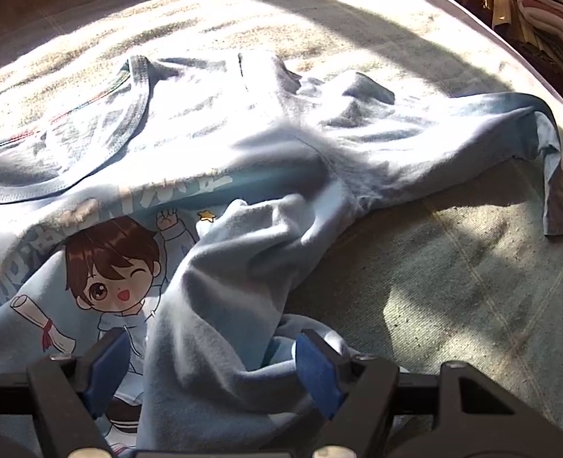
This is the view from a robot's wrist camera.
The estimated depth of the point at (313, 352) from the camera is 5 inches.
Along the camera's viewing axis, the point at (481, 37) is 21 inches out.
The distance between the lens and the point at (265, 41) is 15 inches.
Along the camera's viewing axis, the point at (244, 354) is 7 inches out.
